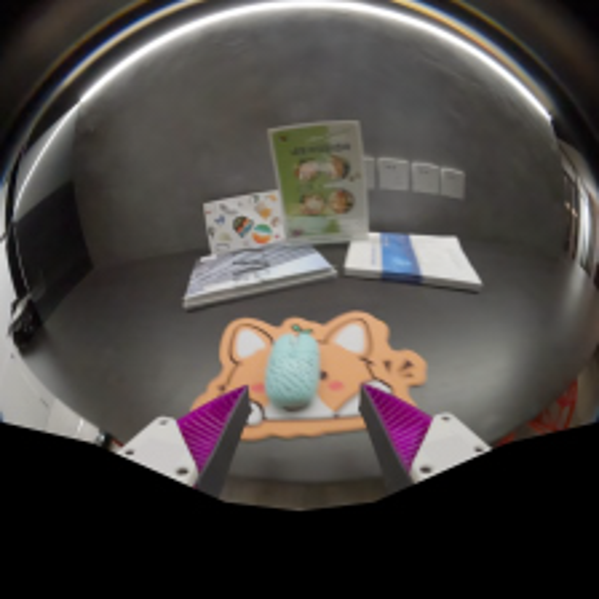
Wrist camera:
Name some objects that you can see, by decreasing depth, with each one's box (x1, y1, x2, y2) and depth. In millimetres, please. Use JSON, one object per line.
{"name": "white patterned card", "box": [203, 190, 286, 254], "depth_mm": 595}
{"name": "white wall socket", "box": [377, 158, 409, 190], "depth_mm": 530}
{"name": "white wall socket", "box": [412, 163, 441, 195], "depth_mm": 526}
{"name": "white wall socket", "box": [441, 168, 465, 201], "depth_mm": 519}
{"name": "white and blue book", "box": [182, 243, 337, 310], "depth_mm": 496}
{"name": "green brochure", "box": [267, 120, 369, 243], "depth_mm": 481}
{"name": "white and blue book", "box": [345, 233, 481, 291], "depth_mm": 464}
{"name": "orange cartoon placemat", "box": [193, 313, 425, 441], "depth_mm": 292}
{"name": "light blue yarn ball", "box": [265, 332, 321, 409], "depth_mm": 245}

